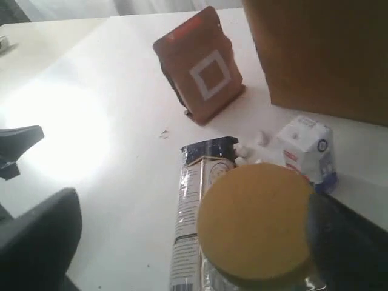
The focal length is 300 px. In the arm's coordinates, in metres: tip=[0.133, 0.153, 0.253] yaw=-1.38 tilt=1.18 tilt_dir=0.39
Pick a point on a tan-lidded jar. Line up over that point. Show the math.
Tan-lidded jar: at (255, 225)
Spot straight below the gripper: (255, 288)
Gap right in the picture ≈ 0.006 m
Gap up in the picture ≈ 0.041 m
Picture right, in the arm's axes = (cos(yaw), sin(yaw)) = (cos(-1.38), sin(-1.38)) = (0.190, -0.982)
Picture up, in the arm's axes = (-sin(yaw), cos(yaw)) = (0.982, 0.190)
Move = gap right * picture right + gap up * picture up = 0.006 * (0.190, -0.982) + 0.041 * (0.982, 0.190) = (0.041, 0.002) m
Goal = tip + move = (0.133, 0.153) + (0.041, 0.002) = (0.174, 0.155) m
Distance to move = sqrt(0.041^2 + 0.002^2) = 0.041 m
Lined up before moving (within 0.02 m)? 0.041 >= 0.02, so no
